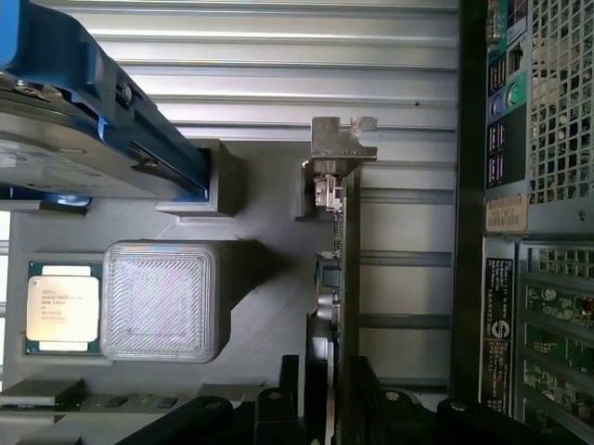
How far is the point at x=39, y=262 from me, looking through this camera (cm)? Around 21.4 centimetres.
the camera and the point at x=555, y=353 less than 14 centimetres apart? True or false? false
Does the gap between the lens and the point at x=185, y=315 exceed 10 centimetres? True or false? false
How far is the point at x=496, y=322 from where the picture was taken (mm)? Depth: 207 millimetres.
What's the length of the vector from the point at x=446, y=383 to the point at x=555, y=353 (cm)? Approximately 6.2 centimetres.
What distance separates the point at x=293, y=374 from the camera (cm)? About 12.2 centimetres.
